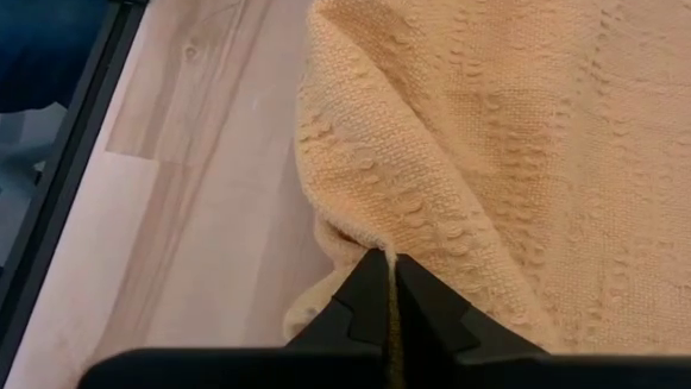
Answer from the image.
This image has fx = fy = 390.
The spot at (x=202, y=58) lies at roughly 7.9in from the camera.
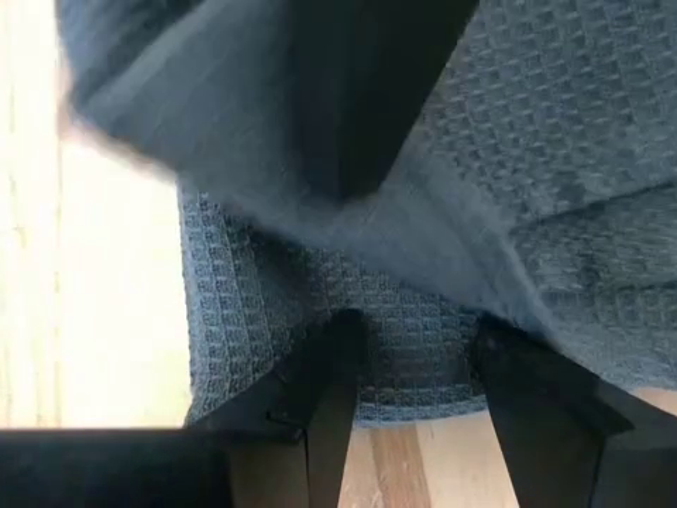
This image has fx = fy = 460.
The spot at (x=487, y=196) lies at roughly 4.0in from the camera.
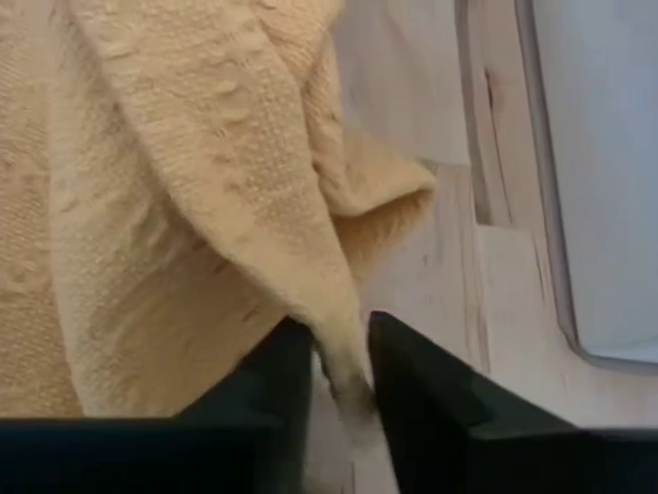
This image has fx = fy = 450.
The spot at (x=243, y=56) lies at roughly 3.8in from the camera.
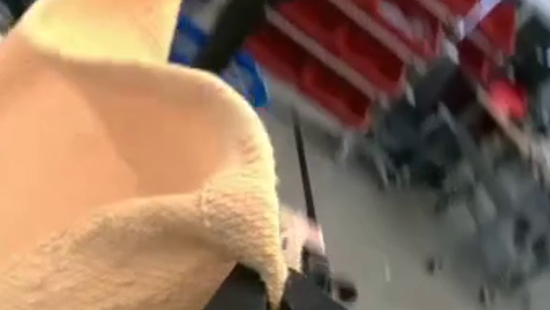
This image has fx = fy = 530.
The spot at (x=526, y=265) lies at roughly 157.3in from the camera.
